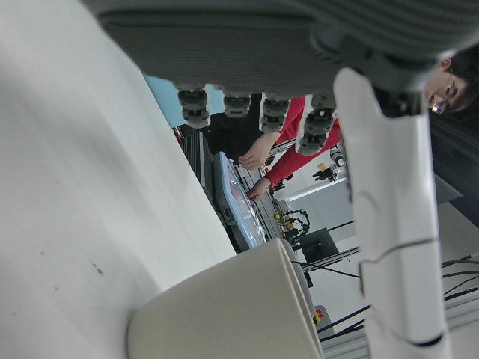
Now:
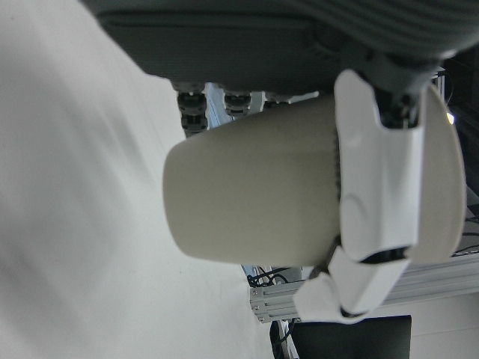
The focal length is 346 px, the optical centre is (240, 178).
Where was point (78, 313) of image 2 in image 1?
out of view
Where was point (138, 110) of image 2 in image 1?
[211, 257]
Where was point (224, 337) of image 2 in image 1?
out of view
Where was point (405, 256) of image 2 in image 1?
on the gripper
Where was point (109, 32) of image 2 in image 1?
on the gripper
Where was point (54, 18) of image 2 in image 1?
[170, 233]
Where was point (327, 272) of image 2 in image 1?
on the gripper
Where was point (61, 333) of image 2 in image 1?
out of view
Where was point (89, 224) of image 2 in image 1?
out of view
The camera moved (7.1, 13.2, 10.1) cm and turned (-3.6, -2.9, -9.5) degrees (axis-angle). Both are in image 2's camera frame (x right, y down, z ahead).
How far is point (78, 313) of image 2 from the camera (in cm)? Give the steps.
In image 1: out of view, so can't triangulate
Depth by eye ≈ 20.1 cm
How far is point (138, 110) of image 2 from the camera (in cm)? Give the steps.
In image 1: (211, 257)
Lens distortion: small
With the camera's turn undone = (211, 257) rotated by (3.6, 2.9, 9.5) degrees = (218, 230)
Disparity in y = 230 - 110 = 120 px
Pixels from centre = 230 - 178 = 52 px
Depth = (focal length × move down - pixels from centre × move ahead) / disparity = (346 × 13.2 - 52 × 10.1) / 120 = (4567.2 - 525.2) / 120 = 4042 / 120 = 33.7 cm
